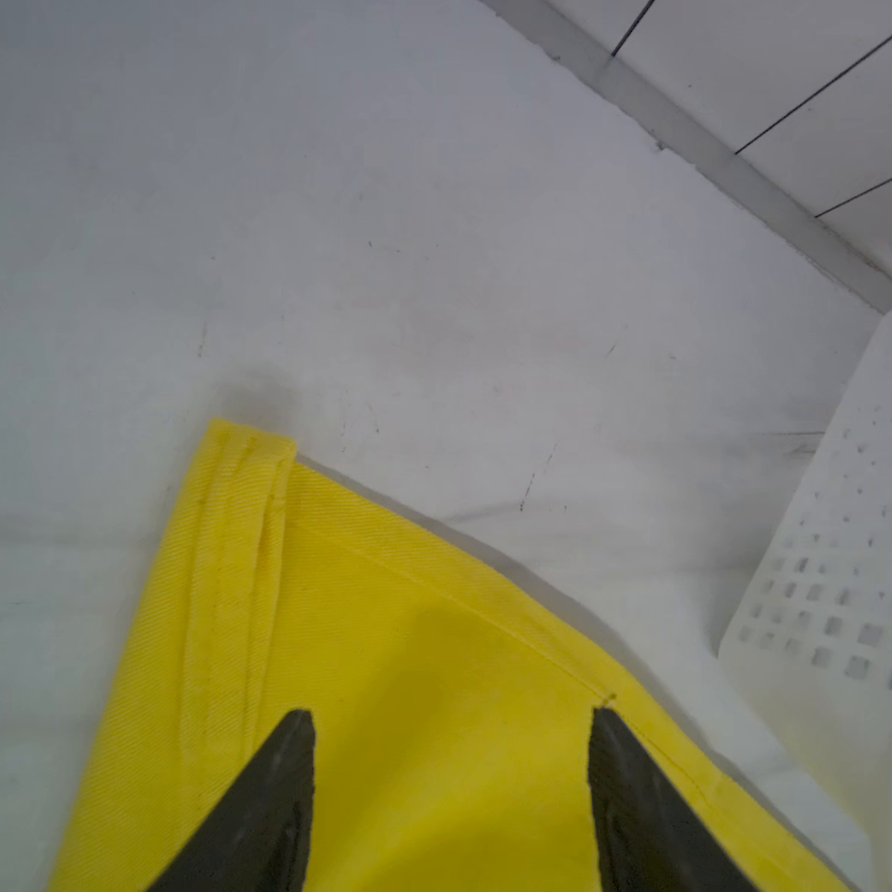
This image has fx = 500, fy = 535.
Q: Along the approach direction, how far is the yellow cloth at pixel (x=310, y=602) past the fingertips? [mm] Tell me briefly.
A: 83mm forward.
Q: Do we move right or left to line up with the yellow cloth? Tell me briefly.
A: Left, I think.
